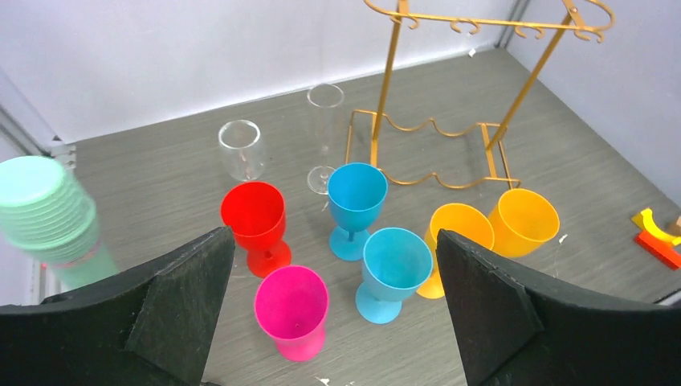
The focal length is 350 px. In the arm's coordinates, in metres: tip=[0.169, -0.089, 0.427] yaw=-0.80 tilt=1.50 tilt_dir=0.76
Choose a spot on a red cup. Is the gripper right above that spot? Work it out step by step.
Red cup: pixel (251, 208)
Where the gripper would land: (321, 382)
Gap right in the picture ≈ -0.108 m
Gap up in the picture ≈ 0.209 m
Picture right, in the arm's axes = (cos(yaw), sin(yaw)) = (cos(-0.80), sin(-0.80)) = (0.697, -0.717)
Picture up, in the arm's axes = (-sin(yaw), cos(yaw)) = (0.717, 0.697)
Move = gap right × picture right + gap up × picture up = -0.108 × (0.697, -0.717) + 0.209 × (0.717, 0.697) = (0.075, 0.223) m
Goal = tip + move = (0.169, -0.089) + (0.075, 0.223) = (0.244, 0.134) m
Length of the move = √(0.075² + 0.223²) = 0.235 m
Lined up (within 0.02 m)? 0.235 ≥ 0.02, so no
